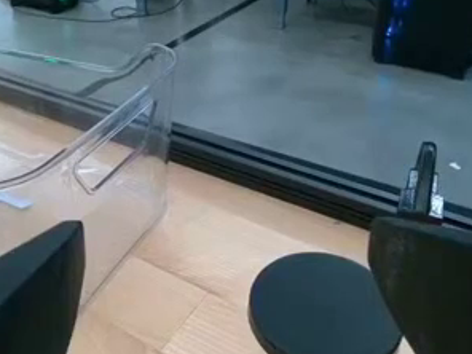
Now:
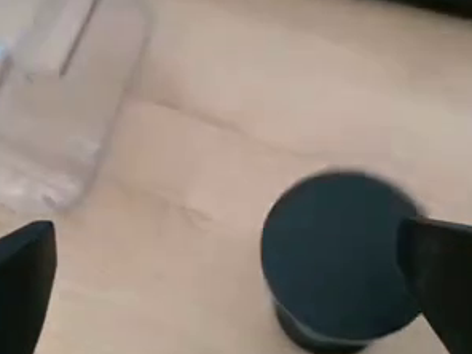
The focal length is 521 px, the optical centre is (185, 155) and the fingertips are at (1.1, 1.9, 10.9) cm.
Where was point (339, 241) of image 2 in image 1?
[311, 300]
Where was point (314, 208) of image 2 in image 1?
[294, 279]
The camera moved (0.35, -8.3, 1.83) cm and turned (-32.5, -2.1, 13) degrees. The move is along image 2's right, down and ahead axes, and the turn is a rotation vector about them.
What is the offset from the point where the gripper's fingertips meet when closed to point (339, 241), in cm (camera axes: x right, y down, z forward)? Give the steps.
Match in image 1: (311, 300)
Lens distortion: small
Without the rotation = (311, 300) rotated by (32.5, 2.1, -13) degrees = (330, -38)
Disparity in y = -38 - 241 = -279 px
Pixels from centre = -38 - 155 = -193 px
Depth = (focal length * move down - pixels from centre * move ahead) / disparity = (521 * (-8.3) - (-193) * 1.83) / (-279) = (-4324.3 - (-353.19)) / (-279) = -3971.11 / (-279) = 14.2 cm
Right of the camera = (x - centre x) * depth / focal length = (339 - 185) * 14.2 / 521 = 4.2 cm
Down from the camera = (y - centre y) * depth / focal length = (241 - 155) * 14.2 / 521 = 2.3 cm
From the fingertips = (right, down, depth) - fingertips = (4.2, 2.3, 14.2) - (1.1, 1.9, 10.9) = (3.1, 0.4, 3.3) cm
If I closed now, would that point be between the fingertips? no
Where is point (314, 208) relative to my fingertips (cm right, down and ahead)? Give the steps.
Match in image 1: (294, 279)
Lens distortion: small
Without the rotation = (294, 279) rotated by (32.5, 2.1, -13) degrees = (311, -56)
Disparity in y = -56 - 208 = -264 px
Pixels from centre = -56 - 155 = -211 px
Depth = (focal length * move down - pixels from centre * move ahead) / disparity = (521 * (-8.3) - (-211) * 1.83) / (-264) = (-4324.3 - (-386.13)) / (-264) = -3938.17 / (-264) = 14.9 cm
Right of the camera = (x - centre x) * depth / focal length = (314 - 185) * 14.9 / 521 = 3.7 cm
Down from the camera = (y - centre y) * depth / focal length = (208 - 155) * 14.9 / 521 = 1.5 cm
From the fingertips = (right, down, depth) - fingertips = (3.7, 1.5, 14.9) - (1.1, 1.9, 10.9) = (2.6, -0.4, 4.0) cm
If I closed now, would that point be between the fingertips? no
